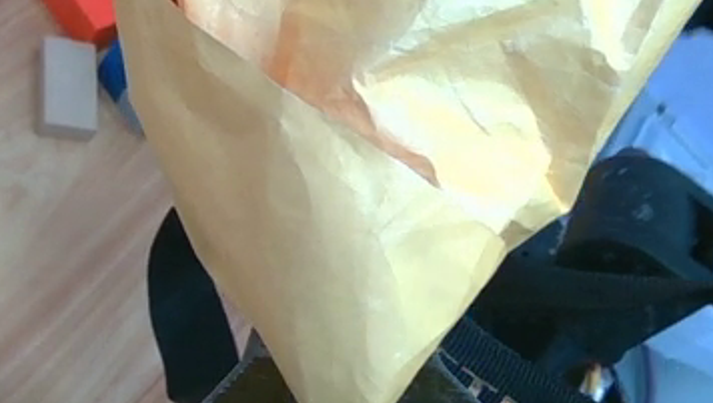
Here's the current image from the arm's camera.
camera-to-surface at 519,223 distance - 4 inches
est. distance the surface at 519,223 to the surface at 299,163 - 1 inch
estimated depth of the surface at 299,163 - 3 inches
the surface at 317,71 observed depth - 4 inches
